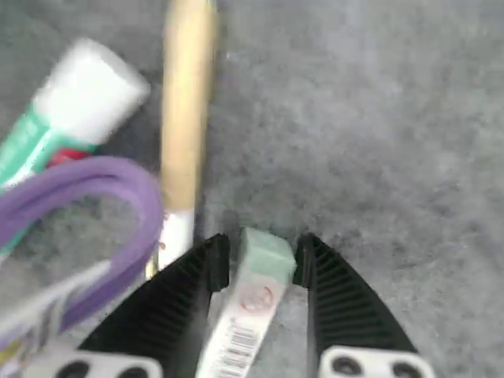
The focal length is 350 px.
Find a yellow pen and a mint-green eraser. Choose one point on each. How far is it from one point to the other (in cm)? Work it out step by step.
Yellow pen: pixel (187, 102), depth ~ 10.7 cm
Mint-green eraser: pixel (252, 299), depth ~ 11.7 cm
Difference across the image ~ 6.5 cm
Depth difference = 11.7 - 10.7 = 1.0 cm
Straight-line distance = sqrt(difference across the image**2 + depth difference**2) = sqrt(6.5**2 + 1.0**2) = 6.6 cm
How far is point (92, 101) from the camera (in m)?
0.099
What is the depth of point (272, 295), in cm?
11.7
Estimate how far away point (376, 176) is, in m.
0.119
